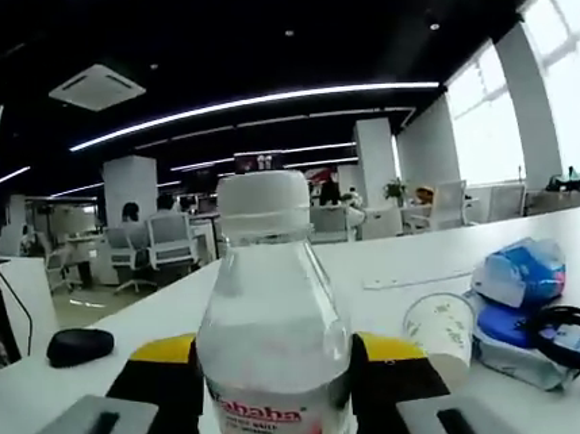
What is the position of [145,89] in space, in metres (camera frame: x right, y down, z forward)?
(-1.806, -1.571, 2.983)

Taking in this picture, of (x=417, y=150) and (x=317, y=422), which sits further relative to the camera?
(x=417, y=150)

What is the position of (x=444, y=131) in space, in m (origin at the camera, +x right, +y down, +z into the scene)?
(2.523, -1.357, 4.024)

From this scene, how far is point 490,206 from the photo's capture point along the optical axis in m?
1.946

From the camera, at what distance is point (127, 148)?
176.58 inches

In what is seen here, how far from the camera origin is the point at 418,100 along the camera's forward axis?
441.2 centimetres

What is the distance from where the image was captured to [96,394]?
199mm

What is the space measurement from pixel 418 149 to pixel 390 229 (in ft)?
9.354

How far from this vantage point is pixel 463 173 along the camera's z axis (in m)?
3.777

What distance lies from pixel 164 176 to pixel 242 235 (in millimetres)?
5487

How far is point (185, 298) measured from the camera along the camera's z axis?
1.798 ft

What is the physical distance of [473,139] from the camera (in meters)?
3.348

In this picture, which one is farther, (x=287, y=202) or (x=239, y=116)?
(x=239, y=116)

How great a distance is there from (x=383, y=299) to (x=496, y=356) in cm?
25.2

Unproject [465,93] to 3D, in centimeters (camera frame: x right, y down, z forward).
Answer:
(259.1, -176.0, 331.6)

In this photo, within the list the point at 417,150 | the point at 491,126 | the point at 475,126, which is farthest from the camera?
the point at 417,150

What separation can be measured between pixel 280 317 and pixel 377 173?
5.252 metres

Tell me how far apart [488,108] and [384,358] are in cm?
400.0

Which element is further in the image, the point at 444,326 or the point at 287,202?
the point at 444,326

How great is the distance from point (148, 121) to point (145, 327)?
417.1 cm

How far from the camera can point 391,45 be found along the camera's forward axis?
9.208 feet

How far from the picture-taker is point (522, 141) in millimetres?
2203

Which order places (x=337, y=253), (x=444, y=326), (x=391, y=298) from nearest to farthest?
(x=444, y=326), (x=391, y=298), (x=337, y=253)
